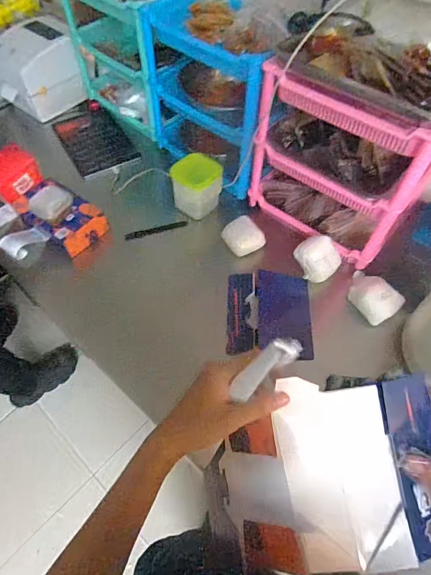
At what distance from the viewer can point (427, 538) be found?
0.37 metres

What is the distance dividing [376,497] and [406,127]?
18.51 inches

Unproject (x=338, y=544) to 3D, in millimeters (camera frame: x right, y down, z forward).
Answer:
(119, 248, 362)

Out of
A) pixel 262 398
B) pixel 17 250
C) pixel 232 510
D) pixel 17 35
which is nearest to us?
pixel 262 398

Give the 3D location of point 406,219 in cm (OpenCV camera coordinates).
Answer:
(37.7, -13.4, 75.3)

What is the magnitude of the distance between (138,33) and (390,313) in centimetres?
75.6

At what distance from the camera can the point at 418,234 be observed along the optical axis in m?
0.74

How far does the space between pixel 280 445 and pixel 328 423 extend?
0.05 meters

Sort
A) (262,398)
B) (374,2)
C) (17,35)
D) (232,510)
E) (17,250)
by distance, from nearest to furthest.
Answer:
(262,398) → (232,510) → (374,2) → (17,250) → (17,35)

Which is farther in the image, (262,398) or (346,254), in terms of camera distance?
(346,254)

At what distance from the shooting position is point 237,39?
0.70m

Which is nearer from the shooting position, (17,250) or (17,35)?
(17,250)

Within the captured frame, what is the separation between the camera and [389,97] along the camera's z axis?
526 millimetres

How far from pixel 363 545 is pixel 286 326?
389 mm

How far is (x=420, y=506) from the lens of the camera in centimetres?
37.2

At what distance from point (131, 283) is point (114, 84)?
0.62m

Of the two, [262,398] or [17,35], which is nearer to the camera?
[262,398]

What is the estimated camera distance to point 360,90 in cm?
54.7

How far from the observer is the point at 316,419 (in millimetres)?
373

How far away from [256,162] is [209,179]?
109 millimetres

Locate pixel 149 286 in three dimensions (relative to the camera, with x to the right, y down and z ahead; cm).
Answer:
(-15.3, -0.2, 85.5)

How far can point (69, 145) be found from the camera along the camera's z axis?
1023 millimetres

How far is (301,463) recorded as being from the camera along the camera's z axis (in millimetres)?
374
